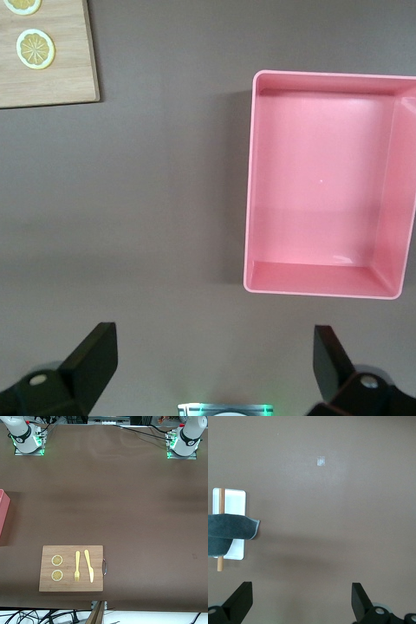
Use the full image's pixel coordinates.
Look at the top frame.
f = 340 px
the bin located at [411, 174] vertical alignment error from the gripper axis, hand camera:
up: 7.4 cm
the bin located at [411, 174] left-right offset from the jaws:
right: 26.2 cm
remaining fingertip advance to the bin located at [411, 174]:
32.7 cm
